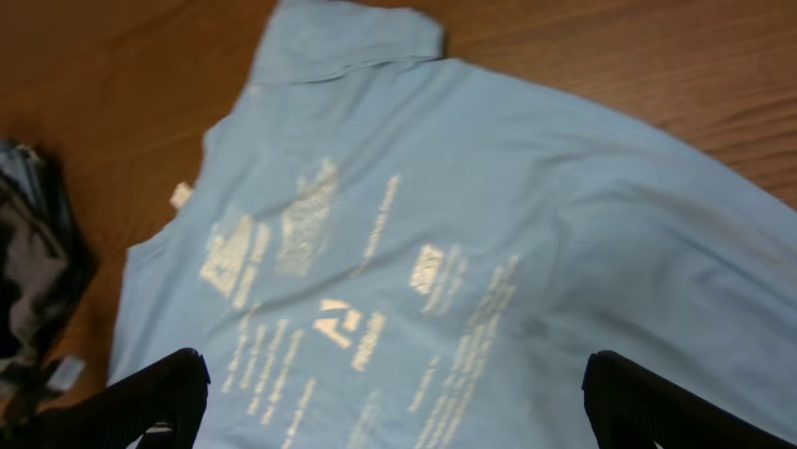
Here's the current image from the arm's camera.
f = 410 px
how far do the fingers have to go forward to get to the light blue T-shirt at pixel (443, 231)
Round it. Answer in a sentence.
Along the gripper's pointing direction, the light blue T-shirt lies ahead of the fingertips by 9 in.

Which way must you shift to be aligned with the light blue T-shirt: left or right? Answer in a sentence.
Aligning the TCP with the light blue T-shirt requires a shift to the right.

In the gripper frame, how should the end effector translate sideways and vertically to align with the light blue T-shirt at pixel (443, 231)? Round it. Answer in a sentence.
Aligning the claw with the light blue T-shirt at pixel (443, 231) in gripper coordinates takes 2 in to the right and 3 in down.

